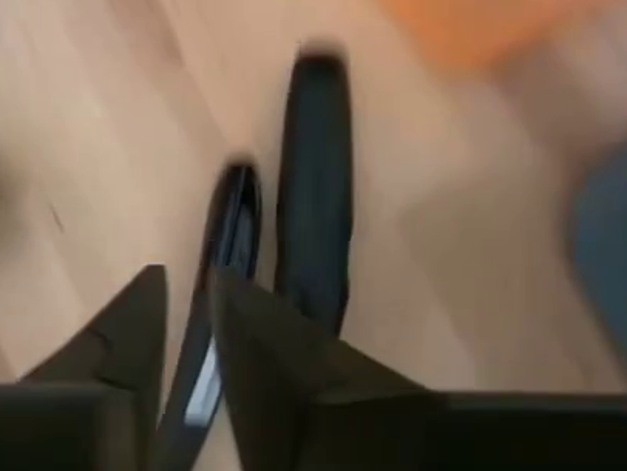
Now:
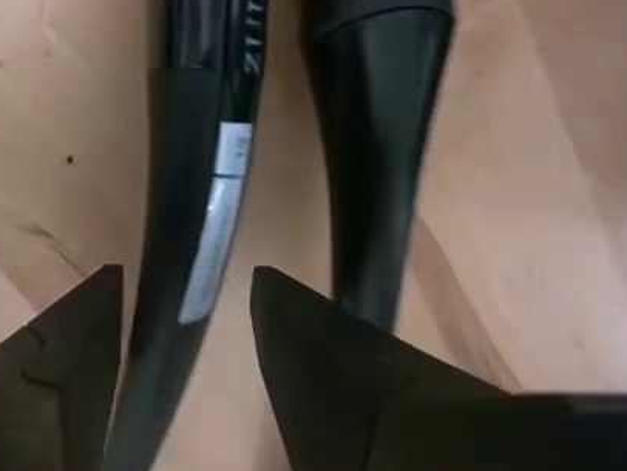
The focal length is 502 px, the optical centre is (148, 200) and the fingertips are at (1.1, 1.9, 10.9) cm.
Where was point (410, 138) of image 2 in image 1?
[332, 314]
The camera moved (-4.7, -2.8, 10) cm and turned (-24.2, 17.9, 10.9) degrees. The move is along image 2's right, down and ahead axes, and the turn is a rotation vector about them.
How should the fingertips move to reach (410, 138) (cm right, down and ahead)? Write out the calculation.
Match in image 1: (332, 314)
Lens distortion: small
Without the rotation = (332, 314) rotated by (24.2, -17.9, -10.9) degrees = (164, 77)
Parallax in x = 164 - 410 = -246 px
Pixels from centre = 164 - 148 = 16 px
Depth = (focal length × move right - pixels from centre × move ahead) / parallax = (502 × (-4.7) - 16 × 10) / (-246) = (-2359.4 - 160) / (-246) = -2519.4 / (-246) = 10.2 cm
Right of the camera = (x - centre x) × depth / focal length = (410 - 148) × 10.2 / 502 = 5.3 cm
Down from the camera = (y - centre y) × depth / focal length = (138 - 200) × 10.2 / 502 = -1.3 cm
From the fingertips = (right, down, depth) - fingertips = (5.3, -1.3, 10.2) - (1.1, 1.9, 10.9) = (4.2, -3.2, -0.7) cm
Between the fingers? no
